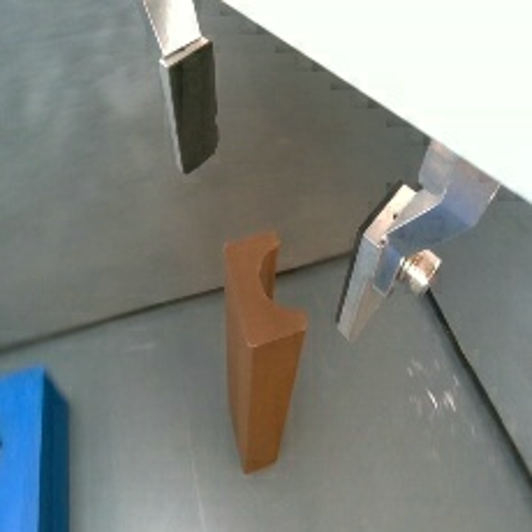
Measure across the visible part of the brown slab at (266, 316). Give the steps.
Physical span ≈ 14.9 cm
Opposite edges: (264, 234), (270, 463)
Span in the image = sqrt((270 - 264)^2 + (463 - 234)^2) = 229 px
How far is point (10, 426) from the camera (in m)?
0.241
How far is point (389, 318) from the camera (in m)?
0.351
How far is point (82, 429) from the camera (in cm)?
29.3
